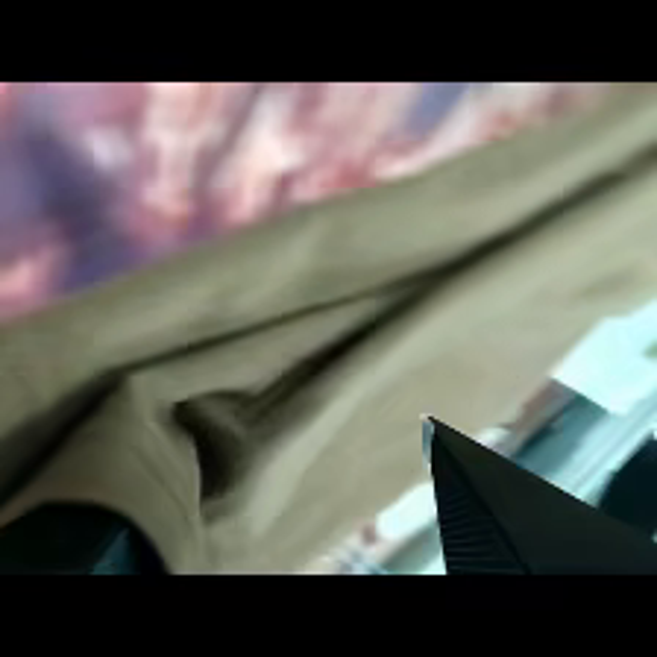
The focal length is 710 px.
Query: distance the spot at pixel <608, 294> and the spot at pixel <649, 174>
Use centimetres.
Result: 8.8 cm
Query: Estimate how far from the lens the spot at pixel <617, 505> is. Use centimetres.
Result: 79.2 cm
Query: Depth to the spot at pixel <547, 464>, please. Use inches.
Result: 24.3 in
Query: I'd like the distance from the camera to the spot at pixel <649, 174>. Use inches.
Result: 14.7 in
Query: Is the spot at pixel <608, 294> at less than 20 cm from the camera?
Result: No
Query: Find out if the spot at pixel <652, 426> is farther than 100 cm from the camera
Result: No
